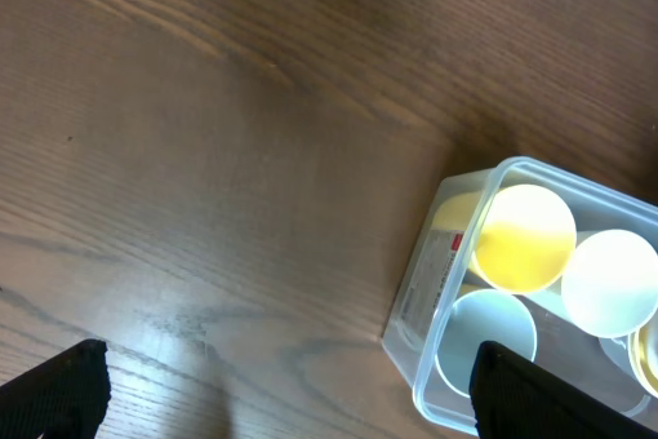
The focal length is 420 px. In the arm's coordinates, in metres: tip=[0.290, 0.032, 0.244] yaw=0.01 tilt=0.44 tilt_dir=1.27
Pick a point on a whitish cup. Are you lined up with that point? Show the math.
Whitish cup: pixel (492, 316)
Going straight down, the gripper lands at: (239, 242)
Gap right in the image ≈ 0.176 m
Gap up in the image ≈ -0.044 m
Image right, in the arm's axes = (cos(yaw), sin(yaw)) = (cos(0.01), sin(0.01)) = (1.000, 0.010)
Image up, in the arm's axes = (-sin(yaw), cos(yaw)) = (-0.010, 1.000)
Move = gap right × image right + gap up × image up = 0.176 × (1.000, 0.010) + (-0.044) × (-0.010, 1.000) = (0.176, -0.042) m
New position = tip + move = (0.290, 0.032) + (0.176, -0.042) = (0.466, -0.010) m
Distance to move = √(0.176² + (-0.042)²) = 0.181 m
Lined up (within 0.02 m)? 0.181 ≥ 0.02, so no
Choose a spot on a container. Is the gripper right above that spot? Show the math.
Container: pixel (572, 358)
Going straight down, the gripper lands at: (239, 242)
Gap right in the image ≈ 0.318 m
Gap up in the image ≈ -0.111 m
Image right, in the arm's axes = (cos(yaw), sin(yaw)) = (cos(0.01), sin(0.01)) = (1.000, 0.010)
Image up, in the arm's axes = (-sin(yaw), cos(yaw)) = (-0.010, 1.000)
Move = gap right × image right + gap up × image up = 0.318 × (1.000, 0.010) + (-0.111) × (-0.010, 1.000) = (0.319, -0.108) m
New position = tip + move = (0.290, 0.032) + (0.319, -0.108) = (0.609, -0.076) m
Distance to move = √(0.319² + (-0.108)²) = 0.337 m
Lined up (within 0.02 m)? 0.337 ≥ 0.02, so no
